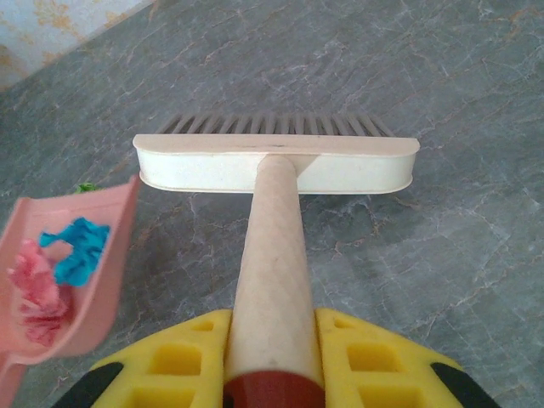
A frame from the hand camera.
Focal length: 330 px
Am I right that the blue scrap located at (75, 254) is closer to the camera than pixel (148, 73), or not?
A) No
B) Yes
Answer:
B) Yes
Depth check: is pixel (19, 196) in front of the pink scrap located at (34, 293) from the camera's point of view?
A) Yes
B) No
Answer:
B) No
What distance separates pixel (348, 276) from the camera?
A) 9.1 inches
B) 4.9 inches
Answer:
A) 9.1 inches
